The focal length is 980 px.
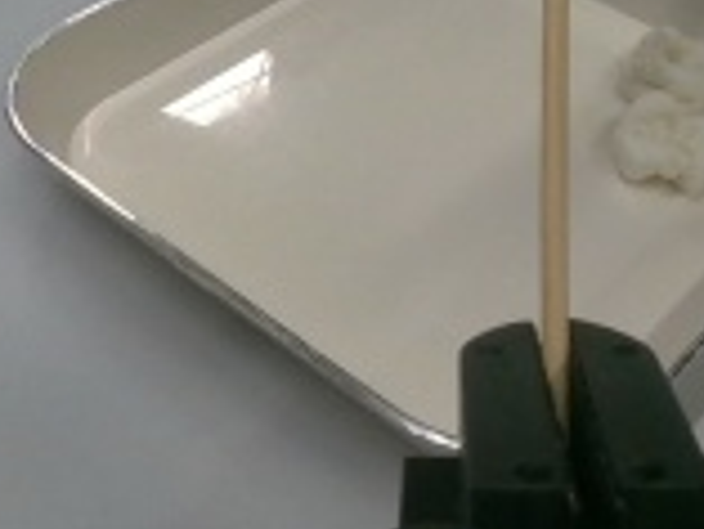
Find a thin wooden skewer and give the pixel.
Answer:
(553, 82)

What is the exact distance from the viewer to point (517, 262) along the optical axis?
0.646 feet

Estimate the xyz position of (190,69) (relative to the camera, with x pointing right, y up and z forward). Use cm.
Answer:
(-3.7, 4.6, 24.0)

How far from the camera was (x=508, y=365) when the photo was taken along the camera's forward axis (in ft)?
0.306

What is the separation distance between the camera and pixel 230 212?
0.208m

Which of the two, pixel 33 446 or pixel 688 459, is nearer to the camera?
pixel 688 459

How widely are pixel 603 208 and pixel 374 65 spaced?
6.9cm

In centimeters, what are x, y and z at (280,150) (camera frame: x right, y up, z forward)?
(-1.5, 2.5, 22.1)

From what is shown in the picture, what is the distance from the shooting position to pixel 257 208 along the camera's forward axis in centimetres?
20.8

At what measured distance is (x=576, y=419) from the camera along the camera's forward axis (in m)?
0.088

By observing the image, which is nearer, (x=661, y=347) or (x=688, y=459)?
(x=688, y=459)

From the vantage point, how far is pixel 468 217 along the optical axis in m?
0.206

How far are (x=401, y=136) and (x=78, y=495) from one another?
0.347 feet

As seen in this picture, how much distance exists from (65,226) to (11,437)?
5.1 centimetres

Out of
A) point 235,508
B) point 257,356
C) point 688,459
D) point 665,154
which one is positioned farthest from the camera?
point 665,154

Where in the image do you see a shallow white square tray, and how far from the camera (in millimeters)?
[24, 91], 211 millimeters

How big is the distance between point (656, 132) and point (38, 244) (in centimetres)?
13.2

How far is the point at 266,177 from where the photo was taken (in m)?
0.215

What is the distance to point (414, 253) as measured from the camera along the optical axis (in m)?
0.199
